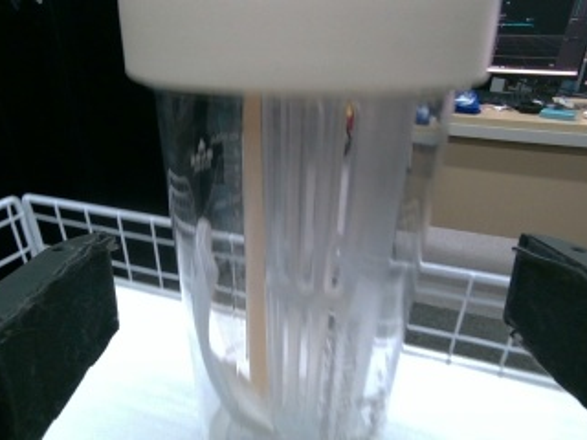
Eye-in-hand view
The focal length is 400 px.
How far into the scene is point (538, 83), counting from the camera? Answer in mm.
Around 1708 millimetres
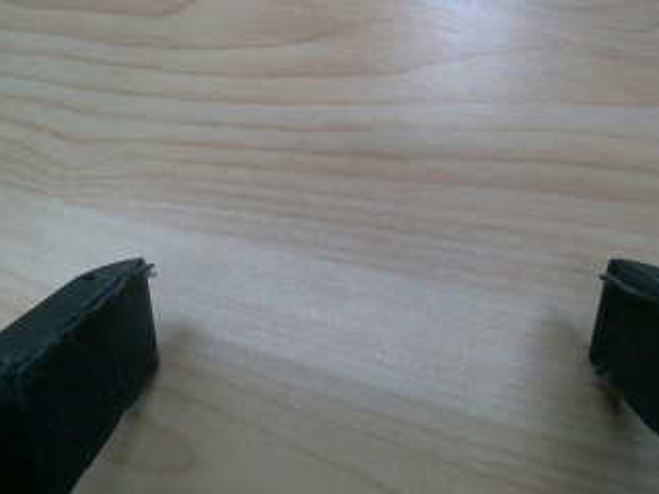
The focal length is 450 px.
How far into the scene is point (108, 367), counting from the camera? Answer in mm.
Around 71 millimetres
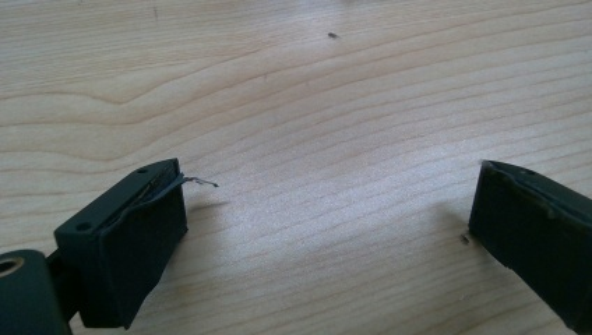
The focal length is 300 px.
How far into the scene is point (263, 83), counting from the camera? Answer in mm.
Around 128 millimetres
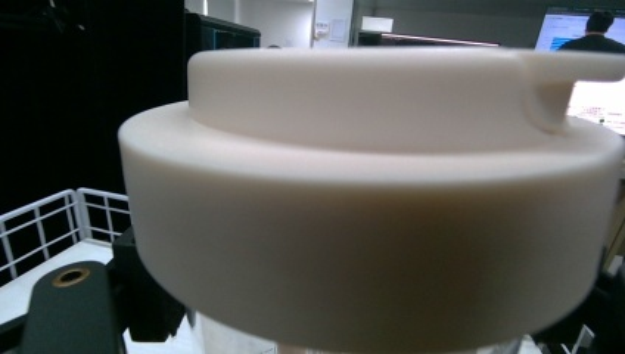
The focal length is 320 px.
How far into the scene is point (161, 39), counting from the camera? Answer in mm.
Around 1200 millimetres
